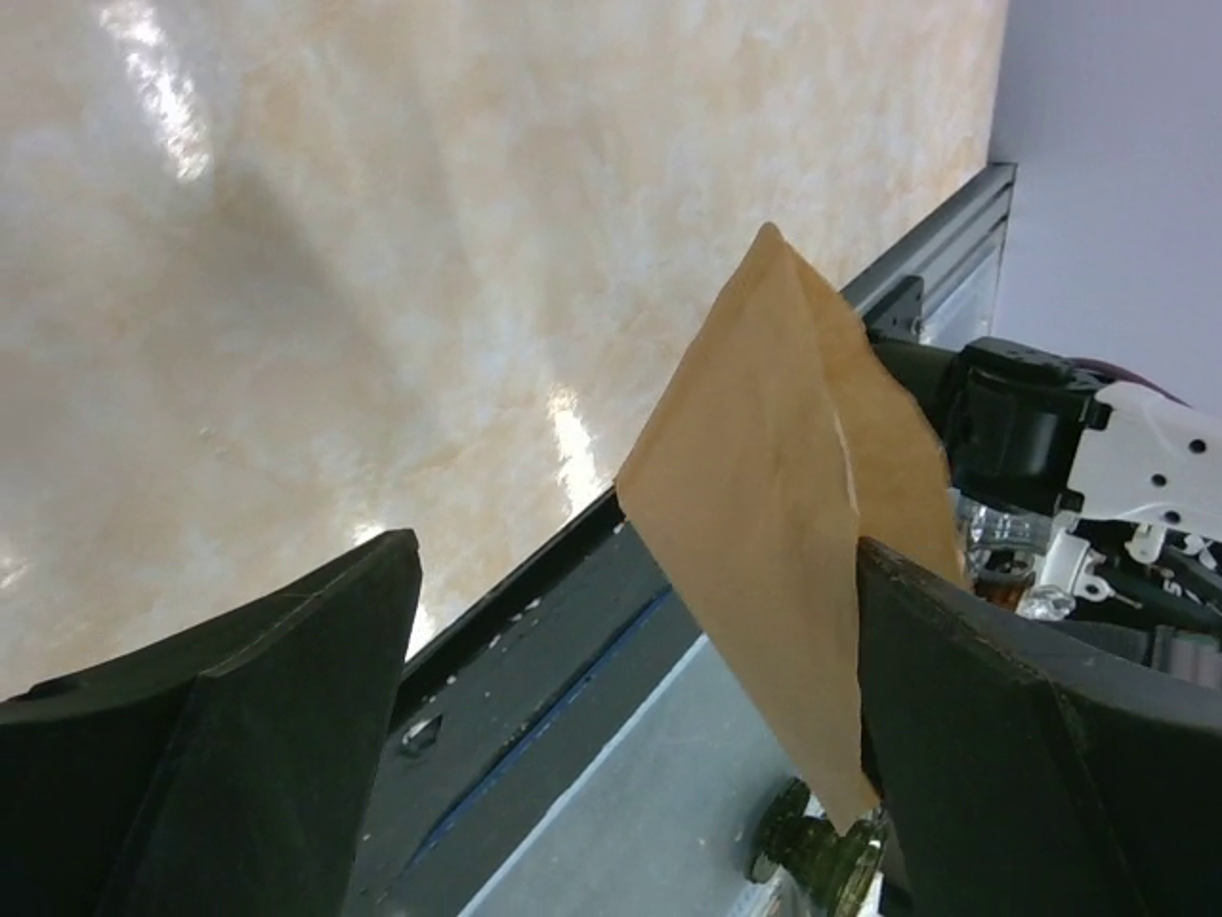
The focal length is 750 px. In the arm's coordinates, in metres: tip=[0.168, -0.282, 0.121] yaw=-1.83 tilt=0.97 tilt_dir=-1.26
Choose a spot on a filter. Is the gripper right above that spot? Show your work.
Filter: pixel (783, 516)
Spot straight below the gripper: (330, 432)
Error right in the picture ~ 0.027 m
Error up in the picture ~ 0.005 m, ignoring height (the point only appears below the landing spot because of the viewpoint)
Picture right, in the arm's axes = (cos(yaw), sin(yaw)) = (cos(-1.83), sin(-1.83)) = (-0.256, -0.967)
Picture up, in the arm's axes = (-sin(yaw), cos(yaw)) = (0.967, -0.256)
Move = error right * picture right + error up * picture up = 0.027 * (-0.256, -0.967) + 0.005 * (0.967, -0.256) = (-0.002, -0.027) m
Goal = tip + move = (0.168, -0.282) + (-0.002, -0.027) = (0.166, -0.309) m
Distance to move = sqrt((-0.002)**2 + (-0.027)**2) = 0.027 m
Lined up (within 0.02 m)? 0.027 >= 0.02, so no
